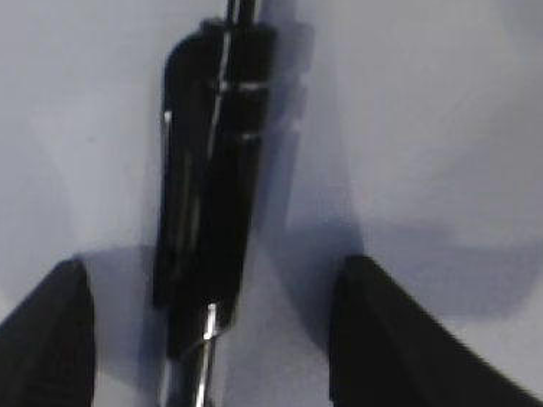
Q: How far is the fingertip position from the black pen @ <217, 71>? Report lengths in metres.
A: 0.040
